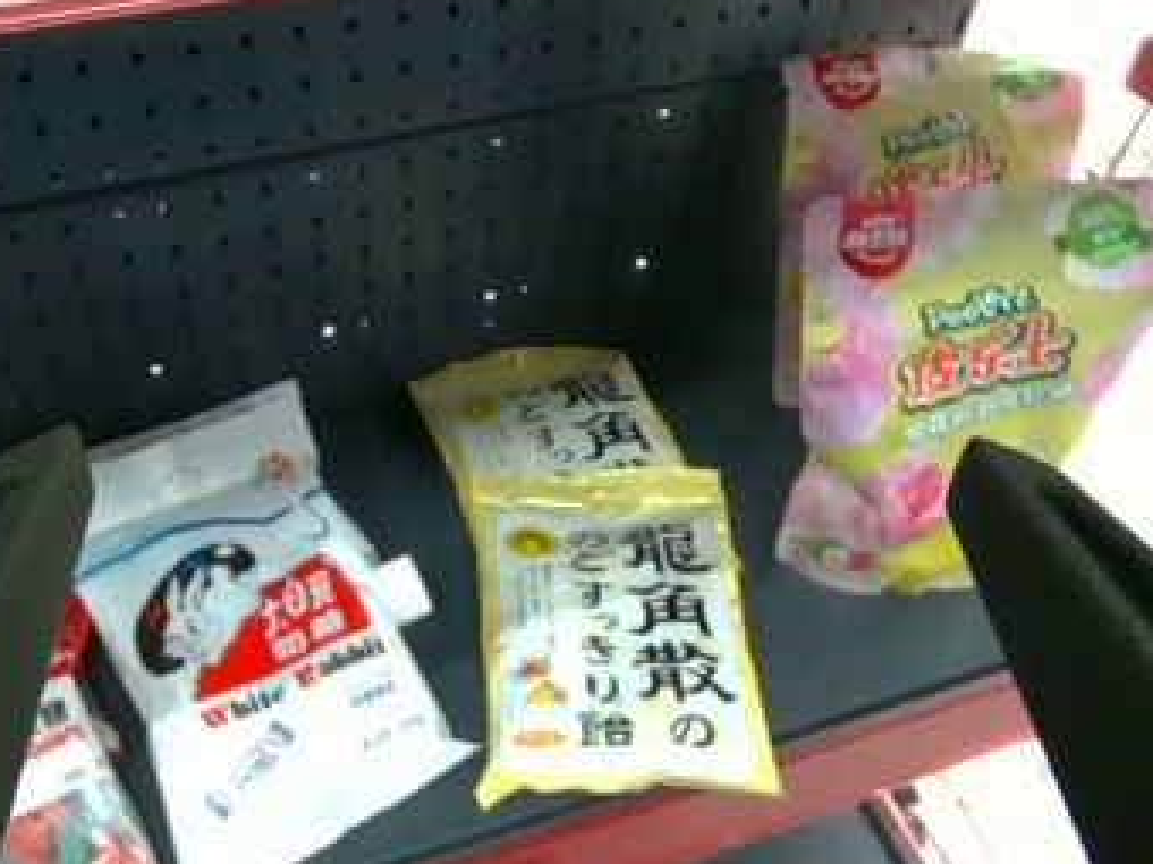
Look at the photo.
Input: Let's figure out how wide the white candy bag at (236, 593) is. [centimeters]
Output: approximately 12.4 cm
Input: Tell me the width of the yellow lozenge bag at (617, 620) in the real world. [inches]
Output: approximately 4.8 in
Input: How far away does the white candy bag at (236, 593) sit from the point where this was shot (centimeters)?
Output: approximately 51.2 cm
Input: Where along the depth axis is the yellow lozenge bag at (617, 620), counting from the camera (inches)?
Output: approximately 20.9 in
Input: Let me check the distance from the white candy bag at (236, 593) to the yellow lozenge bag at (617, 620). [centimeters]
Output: approximately 17.8 cm
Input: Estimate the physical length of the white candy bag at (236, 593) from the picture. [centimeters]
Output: approximately 21.3 cm
